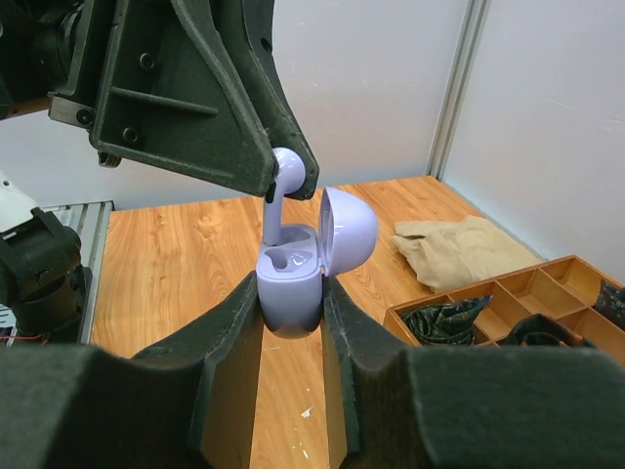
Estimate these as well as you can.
> Depth reading at the spot at (618,294) (millimetres)? A rough figure will do.
484
> Distance of the spot at (123,194) from the lens (millimetres)? A rough figure will do.
735
> Guess how far the spot at (374,233) is from the lens. In millimetres, please. A rough figure will do.
119
> Need to know the nearer one: the spot at (575,188) or the spot at (155,115).
spot at (155,115)
> In this picture, how far from the camera is the spot at (208,351) (millimetres)? A rough figure will do.
75
> What distance is the spot at (511,296) from the camera at (millimetres)? A rough figure will do.
503
